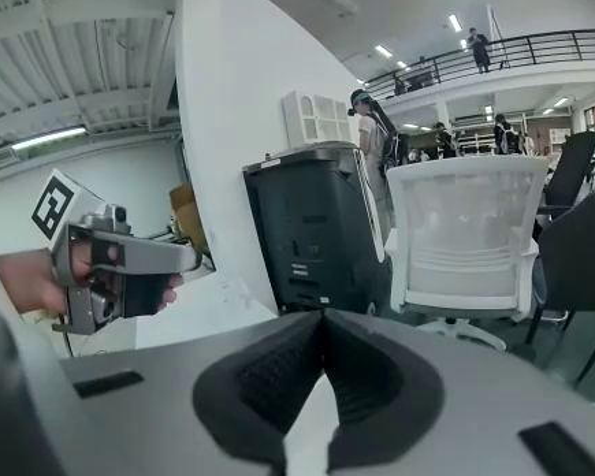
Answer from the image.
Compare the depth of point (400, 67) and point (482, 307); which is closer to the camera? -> point (482, 307)
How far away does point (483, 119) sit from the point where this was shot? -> 11.3 ft
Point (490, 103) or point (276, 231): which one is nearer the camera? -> point (276, 231)
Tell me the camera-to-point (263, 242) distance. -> 4.0 ft
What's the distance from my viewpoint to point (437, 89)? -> 11.1 ft
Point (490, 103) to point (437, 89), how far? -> 4.9 ft
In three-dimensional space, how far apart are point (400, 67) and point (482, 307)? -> 19.8 ft
